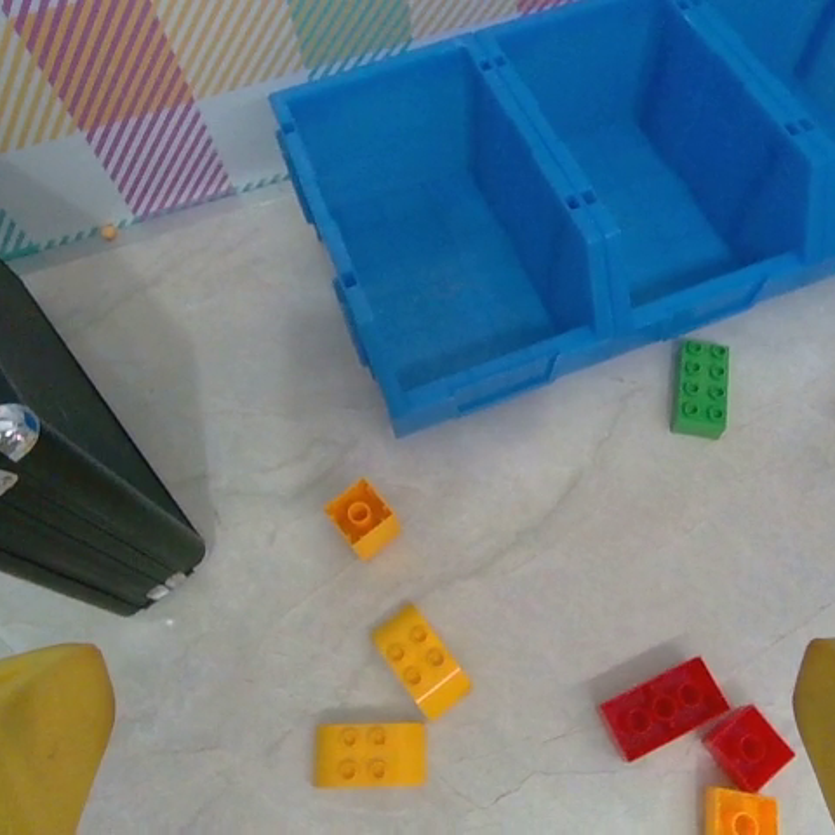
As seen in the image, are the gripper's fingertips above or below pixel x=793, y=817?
above

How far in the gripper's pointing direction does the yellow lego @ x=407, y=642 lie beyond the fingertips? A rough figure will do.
231 mm

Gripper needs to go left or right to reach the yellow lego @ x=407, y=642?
left

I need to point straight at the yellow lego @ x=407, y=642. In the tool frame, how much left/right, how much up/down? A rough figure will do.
22 mm to the left, 217 mm down

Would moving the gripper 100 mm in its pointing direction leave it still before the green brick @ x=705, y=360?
yes

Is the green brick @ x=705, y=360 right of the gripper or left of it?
right

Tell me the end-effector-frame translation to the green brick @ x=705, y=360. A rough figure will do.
177 mm to the right, 96 mm down, 367 mm forward

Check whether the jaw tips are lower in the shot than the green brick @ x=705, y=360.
yes

